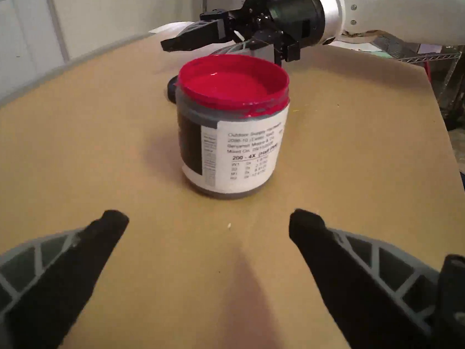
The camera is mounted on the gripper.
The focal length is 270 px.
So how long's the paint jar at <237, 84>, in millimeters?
Best guess, 102 millimeters.
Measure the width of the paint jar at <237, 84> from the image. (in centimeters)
About 6.5 centimeters across.
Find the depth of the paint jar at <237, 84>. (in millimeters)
The depth is 182 millimeters.
